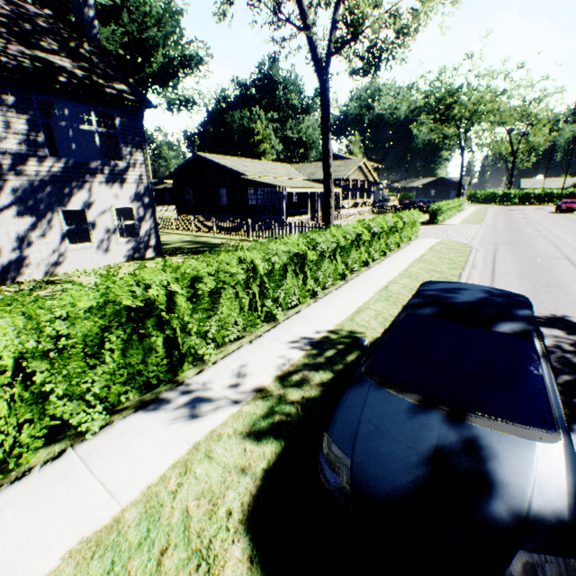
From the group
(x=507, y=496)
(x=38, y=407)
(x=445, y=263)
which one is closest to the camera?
(x=507, y=496)

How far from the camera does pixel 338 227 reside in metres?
10.5

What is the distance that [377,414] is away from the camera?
8.52 feet

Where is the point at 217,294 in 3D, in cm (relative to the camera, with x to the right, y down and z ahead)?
(-127, 12, 520)

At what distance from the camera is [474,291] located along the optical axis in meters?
3.97

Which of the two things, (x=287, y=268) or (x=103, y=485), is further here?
(x=287, y=268)

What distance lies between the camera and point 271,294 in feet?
20.9

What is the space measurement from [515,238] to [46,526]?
23581 mm

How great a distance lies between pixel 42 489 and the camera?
296 centimetres

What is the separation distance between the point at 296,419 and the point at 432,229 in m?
23.7

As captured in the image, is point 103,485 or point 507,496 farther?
point 103,485

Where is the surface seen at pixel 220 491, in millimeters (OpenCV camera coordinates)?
(-676, 2054, 2902)

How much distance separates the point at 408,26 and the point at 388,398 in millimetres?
20991

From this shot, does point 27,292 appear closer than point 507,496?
No

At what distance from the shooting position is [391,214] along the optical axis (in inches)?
591

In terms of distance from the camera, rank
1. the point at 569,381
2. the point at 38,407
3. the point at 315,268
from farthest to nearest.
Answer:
the point at 315,268, the point at 569,381, the point at 38,407

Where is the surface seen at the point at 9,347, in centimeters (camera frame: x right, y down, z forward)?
(-280, 60, 289)

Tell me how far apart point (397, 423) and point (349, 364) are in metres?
2.56

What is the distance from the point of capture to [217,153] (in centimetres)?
6147

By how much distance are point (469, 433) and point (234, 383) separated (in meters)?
3.24

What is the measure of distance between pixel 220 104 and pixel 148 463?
76720 millimetres

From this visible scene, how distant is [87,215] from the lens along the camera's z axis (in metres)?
12.0

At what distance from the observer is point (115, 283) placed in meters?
4.30
